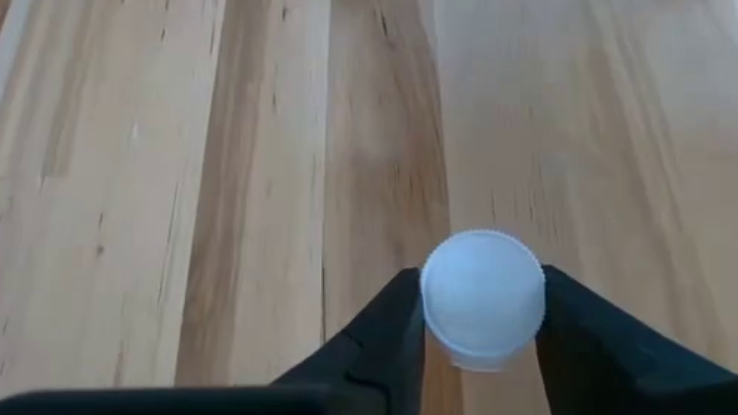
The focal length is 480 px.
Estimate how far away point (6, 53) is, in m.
0.19
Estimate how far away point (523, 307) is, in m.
0.09
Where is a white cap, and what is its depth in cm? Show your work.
Pixel: (481, 280)
Edges: (482, 230), (482, 370)
Size in pixels = 370 − 230 = 140 px
Real size ≈ 2.8 cm
Depth = focal length × real size ÷ size in pixels = 480 × 2.8 ÷ 140 = 9.6 cm
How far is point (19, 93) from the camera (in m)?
0.18
